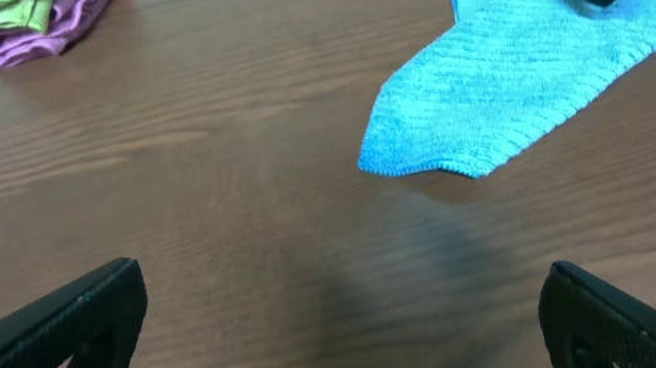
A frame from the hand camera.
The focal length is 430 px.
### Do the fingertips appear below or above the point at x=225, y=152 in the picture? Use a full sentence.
The fingertips appear below the point at x=225, y=152 in the picture.

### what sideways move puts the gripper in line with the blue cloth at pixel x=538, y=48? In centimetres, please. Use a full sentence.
Laterally, the blue cloth at pixel x=538, y=48 lies away from the gripper tips by 14.2 cm right.

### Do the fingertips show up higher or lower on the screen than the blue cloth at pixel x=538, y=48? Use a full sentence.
In the shot, the fingertips appear lower than the blue cloth at pixel x=538, y=48.

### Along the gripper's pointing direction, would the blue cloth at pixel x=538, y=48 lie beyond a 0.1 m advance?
Yes

